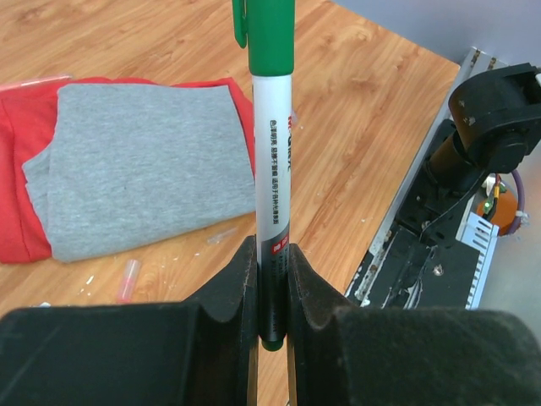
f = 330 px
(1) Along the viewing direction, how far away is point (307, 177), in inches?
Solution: About 15.6 inches
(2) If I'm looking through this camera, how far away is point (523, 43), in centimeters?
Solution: About 54.1 centimeters
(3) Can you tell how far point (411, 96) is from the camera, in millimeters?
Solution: About 494 millimeters
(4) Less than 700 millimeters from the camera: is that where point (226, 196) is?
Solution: Yes
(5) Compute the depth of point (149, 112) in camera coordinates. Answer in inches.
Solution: About 14.1 inches
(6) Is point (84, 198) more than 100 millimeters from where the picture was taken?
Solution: Yes
